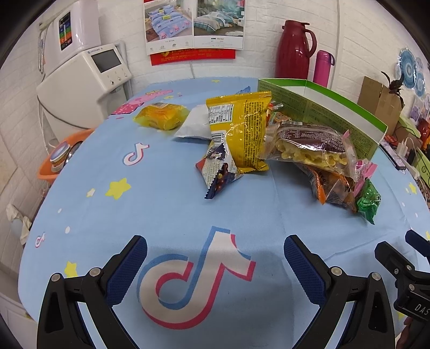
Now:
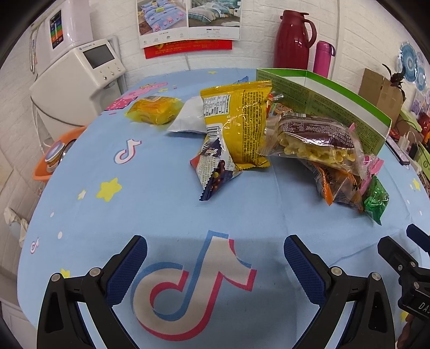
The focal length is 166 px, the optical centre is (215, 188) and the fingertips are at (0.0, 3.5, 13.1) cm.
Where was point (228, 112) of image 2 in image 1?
[232, 120]
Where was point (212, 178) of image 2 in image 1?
[216, 178]
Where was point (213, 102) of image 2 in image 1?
[218, 110]
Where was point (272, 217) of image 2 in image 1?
[270, 215]
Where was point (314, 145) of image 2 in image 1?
[308, 150]
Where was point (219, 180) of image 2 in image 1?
[223, 181]
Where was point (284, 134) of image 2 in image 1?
[281, 140]
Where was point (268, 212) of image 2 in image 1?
[266, 211]
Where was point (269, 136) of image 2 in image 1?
[268, 142]
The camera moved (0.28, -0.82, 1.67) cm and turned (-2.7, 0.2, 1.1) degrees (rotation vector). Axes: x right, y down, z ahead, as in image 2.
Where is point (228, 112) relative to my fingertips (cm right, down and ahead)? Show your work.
Match in image 1: (232, 120)
Lens distortion: small
With the camera's turn undone = (232, 120) rotated by (2.7, -0.2, -1.1) degrees = (230, 110)
Parallax in x = 230 - 228 = 2 px, too small to triangulate
Depth: about 16.6 cm
Right of the camera: about 1.4 cm
Down from the camera: about -8.3 cm
Offset = (right, down, depth) - fingertips = (1.4, -8.3, 16.6) - (0.0, 3.5, 13.1) = (1.4, -11.8, 3.5) cm
Between the fingers? no
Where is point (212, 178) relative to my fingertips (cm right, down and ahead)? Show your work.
Match in image 1: (216, 178)
Lens distortion: small
With the camera's turn undone = (216, 178) rotated by (2.7, -0.2, -1.1) degrees = (215, 170)
Parallax in y = 170 - 178 = -8 px, too small to triangulate
Depth: about 14.8 cm
Right of the camera = (x - centre x) * depth / focal length = (212 - 215) * 14.8 / 166 = -0.3 cm
Down from the camera = (y - centre y) * depth / focal length = (178 - 188) * 14.8 / 166 = -0.9 cm
Offset = (right, down, depth) - fingertips = (-0.3, -0.9, 14.8) - (0.0, 3.5, 13.1) = (-0.3, -4.4, 1.7) cm
Between the fingers? no
